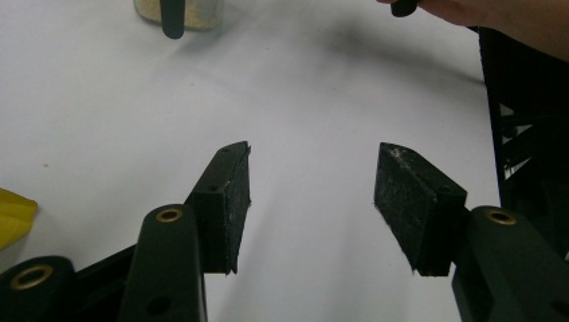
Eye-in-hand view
distance from camera to the point at (73, 75) in mm? Just the number.
Answer: 200
Who's farther from the camera here, the point at (196, 250) or the point at (215, 34)?
Answer: point at (215, 34)
the depth at the point at (365, 145) in mm? Just the number.
Answer: 242
What is the Euclidean distance between the point at (73, 75) and the point at (215, 34) in mm? Just the number.
Answer: 119
For this image, determine the depth of the point at (220, 66). Use mm. Just the number.
Answer: 244
Depth of the point at (208, 266) from the viewer in mm? Just the number.
Answer: 78
Find the distance between the point at (196, 250) and the point at (365, 145). Use mm. Just the number.
Answer: 204
Camera distance of the point at (215, 157) in mm? Just the number.
Answer: 95
